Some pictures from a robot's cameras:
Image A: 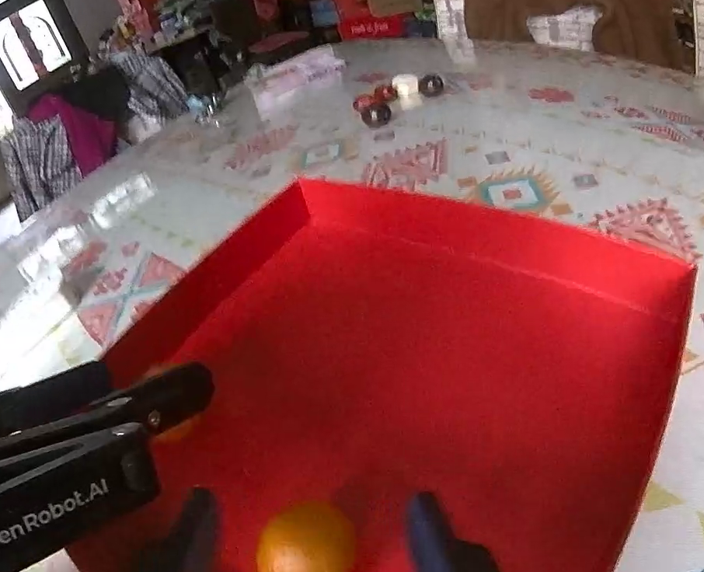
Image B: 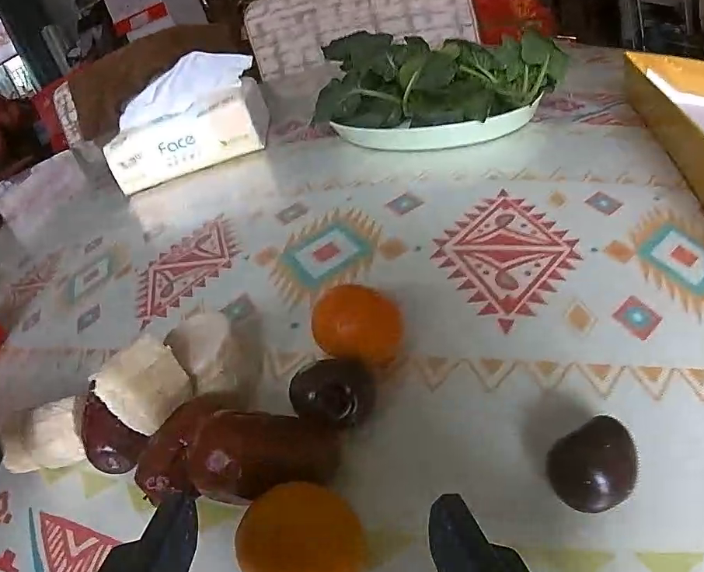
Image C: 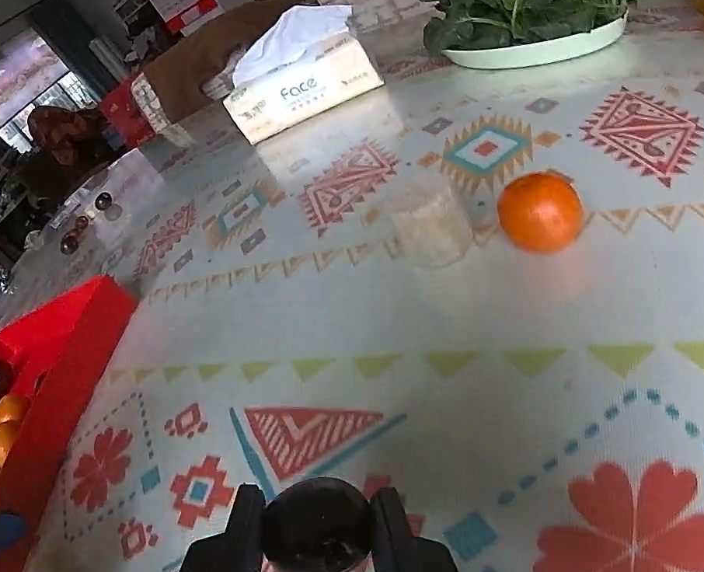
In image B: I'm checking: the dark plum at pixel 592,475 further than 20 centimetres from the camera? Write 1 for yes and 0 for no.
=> 0
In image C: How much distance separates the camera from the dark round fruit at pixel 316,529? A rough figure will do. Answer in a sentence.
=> The z-distance from the camera to the dark round fruit at pixel 316,529 is 10 centimetres.
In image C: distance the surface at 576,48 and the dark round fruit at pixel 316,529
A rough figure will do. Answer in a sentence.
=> A straight line from the surface at 576,48 to the dark round fruit at pixel 316,529 would be 34 centimetres long.
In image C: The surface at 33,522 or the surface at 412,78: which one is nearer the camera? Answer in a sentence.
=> Of the surface at 412,78 and the surface at 33,522, the one nearer the lens is the surface at 33,522.
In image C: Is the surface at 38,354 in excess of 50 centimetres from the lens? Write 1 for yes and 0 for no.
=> 0
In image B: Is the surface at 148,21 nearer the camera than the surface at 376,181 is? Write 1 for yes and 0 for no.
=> 0
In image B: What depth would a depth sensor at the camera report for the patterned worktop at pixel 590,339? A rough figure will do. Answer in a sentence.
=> The range from the camera to the patterned worktop at pixel 590,339 is 17 centimetres.
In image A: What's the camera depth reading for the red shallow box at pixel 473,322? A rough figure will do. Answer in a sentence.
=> The red shallow box at pixel 473,322 is at a depth of 21 centimetres.
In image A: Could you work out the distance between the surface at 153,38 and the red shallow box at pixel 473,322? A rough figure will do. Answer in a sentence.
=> The real-world distance between the surface at 153,38 and the red shallow box at pixel 473,322 is approximately 421 centimetres.
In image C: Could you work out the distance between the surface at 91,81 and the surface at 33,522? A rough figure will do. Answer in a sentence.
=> The segment joining the surface at 91,81 and the surface at 33,522 has a length of 654 centimetres.
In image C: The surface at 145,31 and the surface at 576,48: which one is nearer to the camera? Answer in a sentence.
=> Comparing the surface at 145,31 with the surface at 576,48, the nearer to the camera is the surface at 576,48.
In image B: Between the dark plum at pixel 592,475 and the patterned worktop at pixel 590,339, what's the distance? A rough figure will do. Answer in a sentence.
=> In the real scene, the dark plum at pixel 592,475 and the patterned worktop at pixel 590,339 are separated by 7 centimetres, point to point.
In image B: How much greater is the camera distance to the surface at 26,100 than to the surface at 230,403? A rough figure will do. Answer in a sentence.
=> Relative to the camera, the surface at 26,100 is deeper than the surface at 230,403 by 279 centimetres.
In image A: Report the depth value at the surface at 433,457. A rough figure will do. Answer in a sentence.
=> Judging by eye, the surface at 433,457 is 17 centimetres from the camera.
